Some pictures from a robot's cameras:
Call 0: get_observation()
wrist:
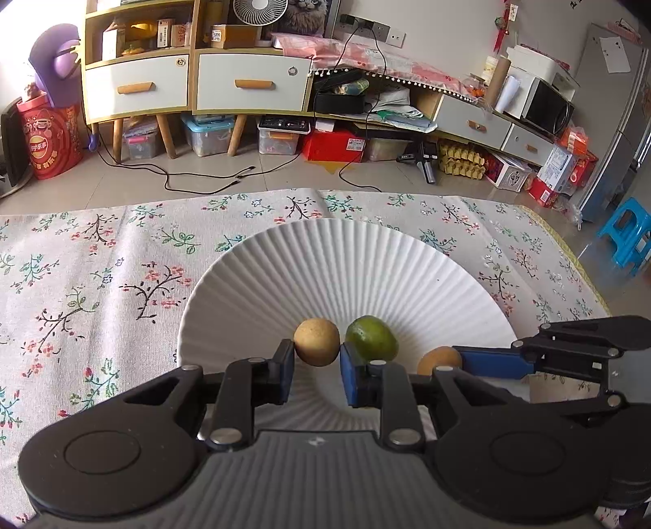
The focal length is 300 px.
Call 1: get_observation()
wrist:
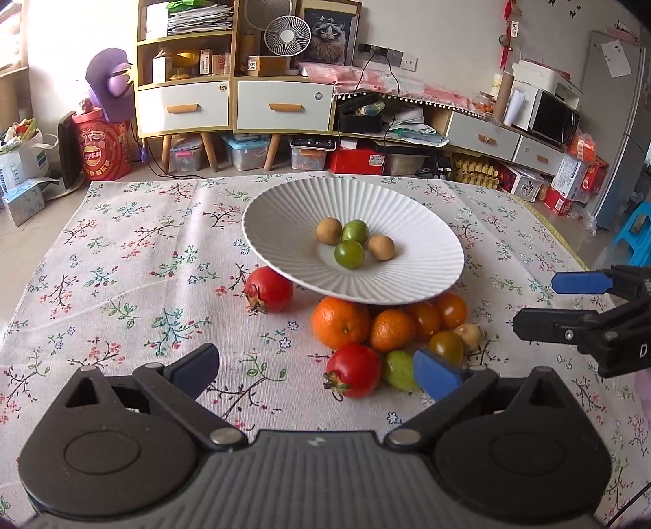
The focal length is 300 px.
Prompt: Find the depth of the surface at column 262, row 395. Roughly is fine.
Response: Its depth is about 19cm.

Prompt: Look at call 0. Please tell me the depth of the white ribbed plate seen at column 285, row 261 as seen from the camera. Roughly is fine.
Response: The white ribbed plate seen at column 285, row 261 sits about 20cm away.

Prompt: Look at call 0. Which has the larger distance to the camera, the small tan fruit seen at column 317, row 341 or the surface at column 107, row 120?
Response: The more distant is the surface at column 107, row 120.

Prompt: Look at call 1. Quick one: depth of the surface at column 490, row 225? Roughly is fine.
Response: 41cm from the camera.

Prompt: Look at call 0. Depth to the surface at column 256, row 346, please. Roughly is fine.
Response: Looks like 16cm.

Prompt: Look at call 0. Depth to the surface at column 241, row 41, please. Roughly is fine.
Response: Looks like 71cm.

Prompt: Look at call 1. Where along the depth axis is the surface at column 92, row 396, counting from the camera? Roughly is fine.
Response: Estimated at 7cm.

